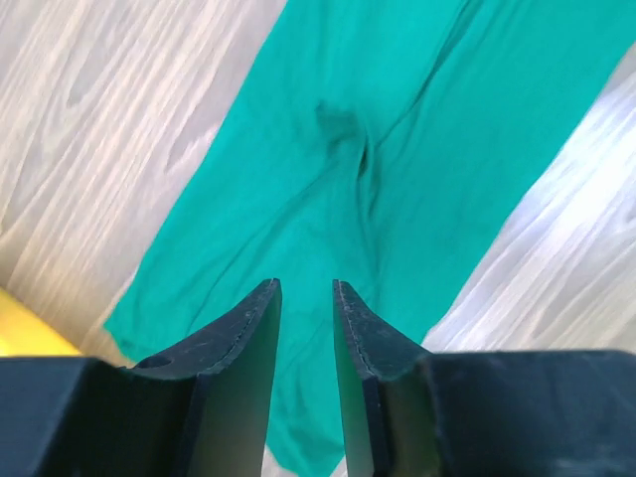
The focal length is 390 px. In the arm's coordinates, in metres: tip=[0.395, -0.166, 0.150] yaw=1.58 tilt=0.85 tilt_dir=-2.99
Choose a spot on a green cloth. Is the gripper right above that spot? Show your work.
Green cloth: pixel (390, 128)
Going straight down, the gripper lands at: (342, 256)
Error right in the picture ≈ 0.034 m
Error up in the picture ≈ 0.088 m
Picture right, in the arm's axes = (cos(yaw), sin(yaw)) = (cos(1.58), sin(1.58)) = (-0.009, 1.000)
Picture up, in the arm's axes = (-sin(yaw), cos(yaw)) = (-1.000, -0.009)
Move = error right × picture right + error up × picture up = 0.034 × (-0.009, 1.000) + 0.088 × (-1.000, -0.009) = (-0.088, 0.033) m
New position = tip + move = (0.395, -0.166) + (-0.088, 0.033) = (0.307, -0.133) m
Distance to move = √((-0.088)² + 0.033²) = 0.094 m
Lined up (within 0.02 m)? 0.094 ≥ 0.02, so no
